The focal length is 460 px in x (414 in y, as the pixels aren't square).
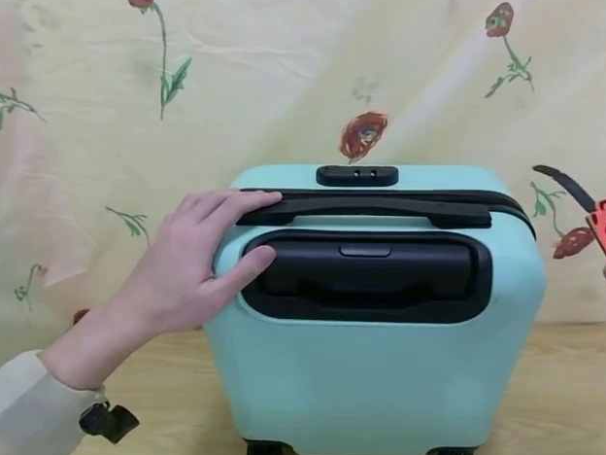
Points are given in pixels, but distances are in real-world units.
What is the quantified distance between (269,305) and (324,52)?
1.027 feet

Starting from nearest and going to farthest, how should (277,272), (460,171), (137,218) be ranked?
(277,272) < (460,171) < (137,218)

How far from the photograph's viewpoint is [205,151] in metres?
0.61

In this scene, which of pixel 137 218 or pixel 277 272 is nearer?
pixel 277 272

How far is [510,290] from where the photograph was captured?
35.3 centimetres

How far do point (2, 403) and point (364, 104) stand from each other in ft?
1.56

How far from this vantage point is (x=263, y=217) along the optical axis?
407 mm

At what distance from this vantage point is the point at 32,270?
2.244 feet

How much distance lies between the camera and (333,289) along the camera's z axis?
375mm

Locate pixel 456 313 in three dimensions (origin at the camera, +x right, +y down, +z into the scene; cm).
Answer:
(12.6, 7.8, 36.1)

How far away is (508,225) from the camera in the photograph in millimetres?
383

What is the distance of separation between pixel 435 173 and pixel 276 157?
0.22 m

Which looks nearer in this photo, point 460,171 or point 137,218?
point 460,171

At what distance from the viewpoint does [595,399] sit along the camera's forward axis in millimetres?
640

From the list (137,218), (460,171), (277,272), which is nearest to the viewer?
(277,272)

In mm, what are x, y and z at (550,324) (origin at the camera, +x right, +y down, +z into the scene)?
(463, 200, 812)

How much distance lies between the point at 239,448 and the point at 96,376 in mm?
370

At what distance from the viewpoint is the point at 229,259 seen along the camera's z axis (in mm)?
380

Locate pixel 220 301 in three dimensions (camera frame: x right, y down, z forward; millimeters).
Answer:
(-63, 64, 359)

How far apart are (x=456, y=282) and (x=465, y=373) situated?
0.421ft

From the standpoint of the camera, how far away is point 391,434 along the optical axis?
0.49 metres

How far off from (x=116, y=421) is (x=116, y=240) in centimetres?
39.5
